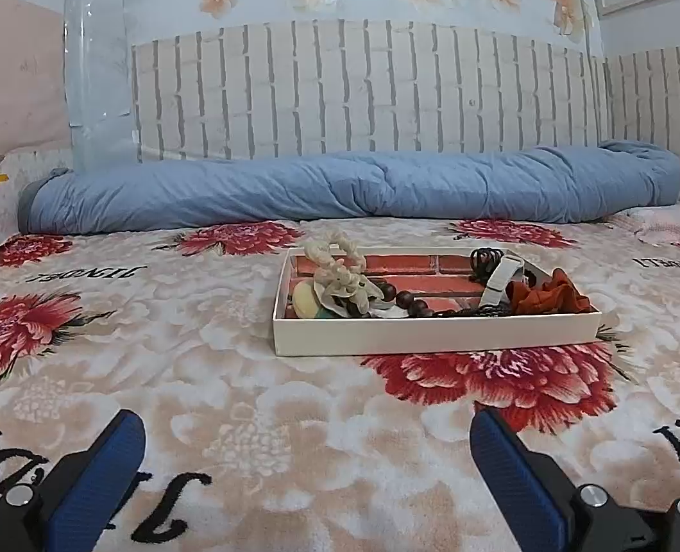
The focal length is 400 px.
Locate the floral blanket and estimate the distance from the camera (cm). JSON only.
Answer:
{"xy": [242, 535], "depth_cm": 16.2}

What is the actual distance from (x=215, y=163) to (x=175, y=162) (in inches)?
4.62

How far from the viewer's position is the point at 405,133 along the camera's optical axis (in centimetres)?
128.2

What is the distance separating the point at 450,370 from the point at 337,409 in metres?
0.108

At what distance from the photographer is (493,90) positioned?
4.077 ft

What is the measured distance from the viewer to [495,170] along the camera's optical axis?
3.121 feet

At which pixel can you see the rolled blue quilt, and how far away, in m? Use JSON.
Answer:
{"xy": [351, 186], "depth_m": 0.899}

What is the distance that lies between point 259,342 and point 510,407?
22.3cm

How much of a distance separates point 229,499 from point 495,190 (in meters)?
0.911

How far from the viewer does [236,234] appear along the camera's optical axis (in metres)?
0.767

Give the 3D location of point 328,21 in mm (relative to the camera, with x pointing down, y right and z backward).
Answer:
(-861, -21, -1141)

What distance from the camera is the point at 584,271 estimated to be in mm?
533

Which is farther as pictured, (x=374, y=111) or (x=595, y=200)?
(x=374, y=111)

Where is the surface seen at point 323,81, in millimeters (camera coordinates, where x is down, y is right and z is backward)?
(-650, -45, -1208)

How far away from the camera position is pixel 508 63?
47.65 inches

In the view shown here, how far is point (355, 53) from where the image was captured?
3.880 feet

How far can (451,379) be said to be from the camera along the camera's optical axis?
0.303 m

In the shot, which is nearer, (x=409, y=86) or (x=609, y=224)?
(x=609, y=224)
